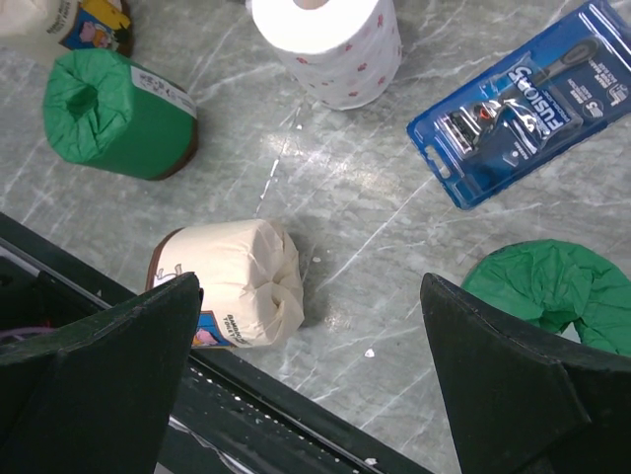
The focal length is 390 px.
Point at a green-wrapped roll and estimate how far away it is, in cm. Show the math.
Location: (114, 118)
Opposite edges: (109, 171), (134, 63)
Size in pixels = sqrt((134 - 109)^2 + (171 - 63)^2) = 111 px
Real size ≈ 10.9 cm
Distance = focal length * real size / size in pixels = 390 * 10.9 / 111 = 38.3 cm
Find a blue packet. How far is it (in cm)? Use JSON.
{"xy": [557, 91], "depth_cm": 32.1}
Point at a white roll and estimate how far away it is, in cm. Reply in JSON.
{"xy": [340, 46], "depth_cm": 29.0}
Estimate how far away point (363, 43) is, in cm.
29.9
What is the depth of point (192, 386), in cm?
43.8
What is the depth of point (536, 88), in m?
0.32
